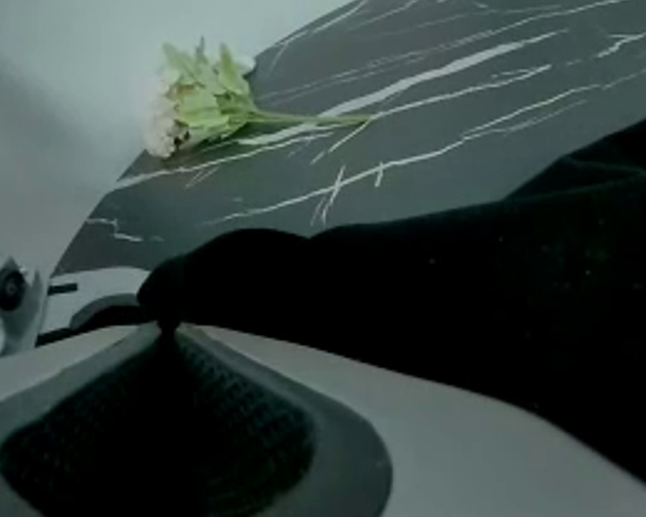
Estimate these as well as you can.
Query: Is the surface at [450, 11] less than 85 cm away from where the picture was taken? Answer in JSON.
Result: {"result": true}
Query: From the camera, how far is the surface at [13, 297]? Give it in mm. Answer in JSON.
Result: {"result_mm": 120}
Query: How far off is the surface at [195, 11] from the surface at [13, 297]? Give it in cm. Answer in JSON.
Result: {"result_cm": 45.3}
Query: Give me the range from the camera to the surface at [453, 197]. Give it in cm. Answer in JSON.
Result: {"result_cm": 24.6}
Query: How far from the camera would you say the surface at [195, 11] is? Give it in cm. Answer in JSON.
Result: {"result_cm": 40.7}
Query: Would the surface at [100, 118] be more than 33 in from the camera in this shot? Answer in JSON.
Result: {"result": false}
